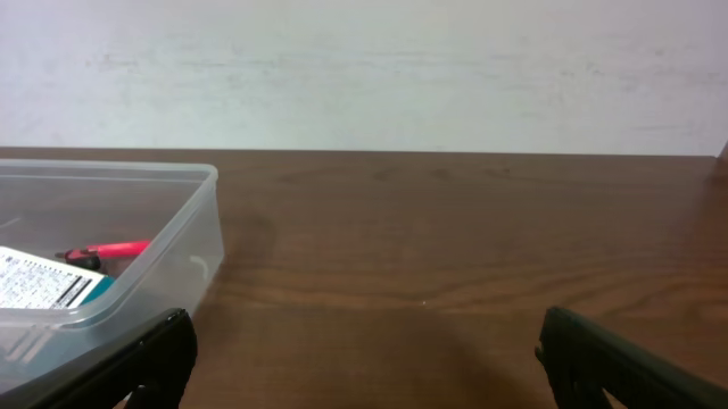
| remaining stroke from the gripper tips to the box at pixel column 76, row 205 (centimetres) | 26.6 |
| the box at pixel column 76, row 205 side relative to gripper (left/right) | left |
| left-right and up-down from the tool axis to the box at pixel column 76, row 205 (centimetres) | 29.3 left, then 8.6 down |
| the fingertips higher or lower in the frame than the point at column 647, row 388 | higher |
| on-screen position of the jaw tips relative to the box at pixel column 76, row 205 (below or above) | below |
